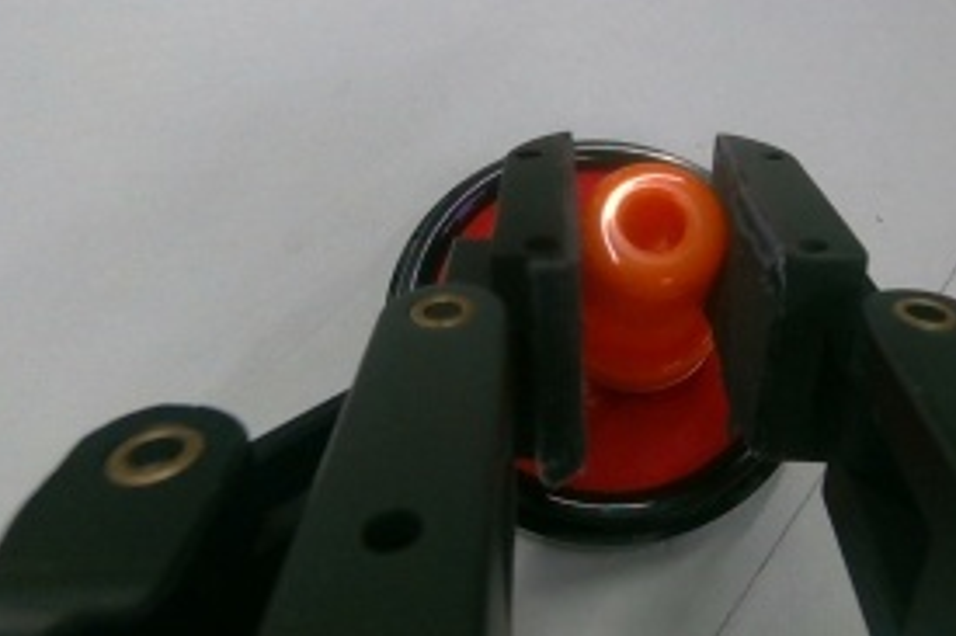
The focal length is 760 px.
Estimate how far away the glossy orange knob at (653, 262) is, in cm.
10.3
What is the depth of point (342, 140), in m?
0.142
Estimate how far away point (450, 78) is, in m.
0.151
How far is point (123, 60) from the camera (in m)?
0.146
